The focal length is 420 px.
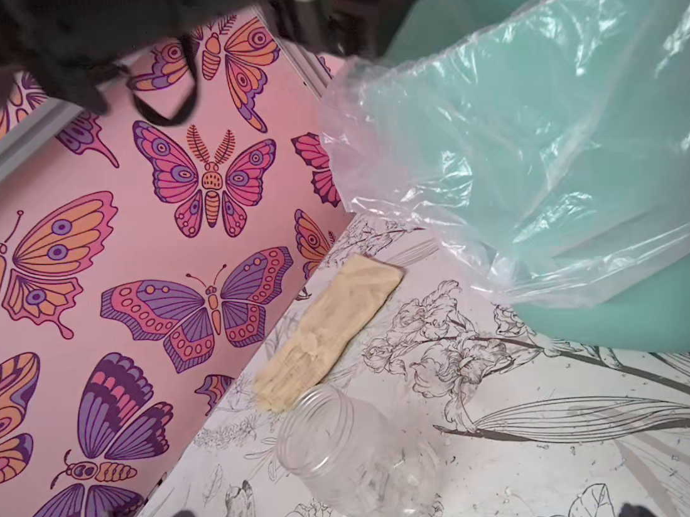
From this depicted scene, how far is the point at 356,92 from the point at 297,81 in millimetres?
622

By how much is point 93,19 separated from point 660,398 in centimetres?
36.8

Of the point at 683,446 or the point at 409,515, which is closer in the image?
the point at 683,446

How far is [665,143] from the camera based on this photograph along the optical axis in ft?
0.506

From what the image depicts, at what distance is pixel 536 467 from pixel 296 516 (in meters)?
0.255

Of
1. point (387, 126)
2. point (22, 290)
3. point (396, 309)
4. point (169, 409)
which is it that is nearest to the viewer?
point (387, 126)

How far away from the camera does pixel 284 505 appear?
0.448 metres

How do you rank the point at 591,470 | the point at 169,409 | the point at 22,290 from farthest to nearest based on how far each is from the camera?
the point at 169,409, the point at 22,290, the point at 591,470

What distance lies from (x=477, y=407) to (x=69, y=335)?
22.76 inches

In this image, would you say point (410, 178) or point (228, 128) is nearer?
point (410, 178)

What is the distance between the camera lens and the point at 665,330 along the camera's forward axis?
0.810 ft

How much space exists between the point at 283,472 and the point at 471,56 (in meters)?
0.449

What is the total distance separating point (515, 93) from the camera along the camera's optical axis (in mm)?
172

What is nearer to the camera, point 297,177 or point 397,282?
point 397,282

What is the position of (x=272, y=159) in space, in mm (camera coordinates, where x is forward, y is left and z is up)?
(792, 120, 161)

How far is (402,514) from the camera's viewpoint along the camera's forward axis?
0.325 meters

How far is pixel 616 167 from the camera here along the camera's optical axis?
16.7 centimetres

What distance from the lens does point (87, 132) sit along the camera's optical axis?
654 millimetres

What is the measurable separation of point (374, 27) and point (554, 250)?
0.143 metres

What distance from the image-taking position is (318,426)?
11.63 inches

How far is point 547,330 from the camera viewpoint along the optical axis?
336 millimetres

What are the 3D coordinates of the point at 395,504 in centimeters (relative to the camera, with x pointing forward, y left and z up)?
(31.3, -4.0, -17.8)

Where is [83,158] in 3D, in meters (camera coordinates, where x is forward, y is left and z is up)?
(0.653, 0.349, 0.124)
